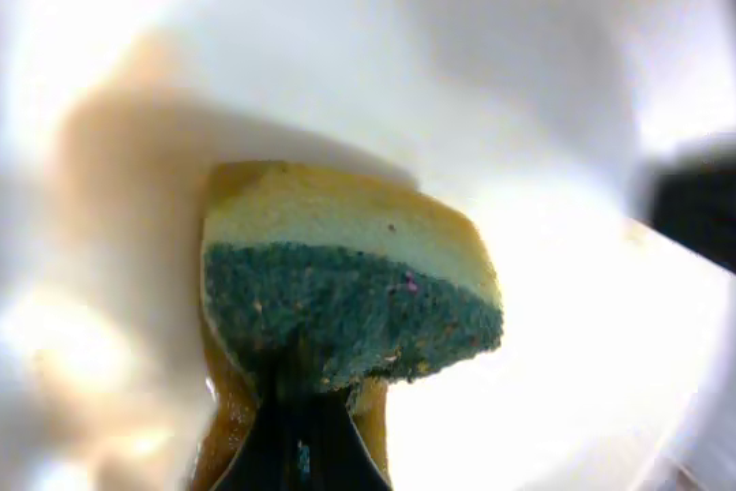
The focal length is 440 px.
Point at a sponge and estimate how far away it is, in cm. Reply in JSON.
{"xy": [352, 299], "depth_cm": 8.4}
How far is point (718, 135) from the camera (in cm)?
13.4
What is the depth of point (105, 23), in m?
0.07
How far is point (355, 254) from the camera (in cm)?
8.3
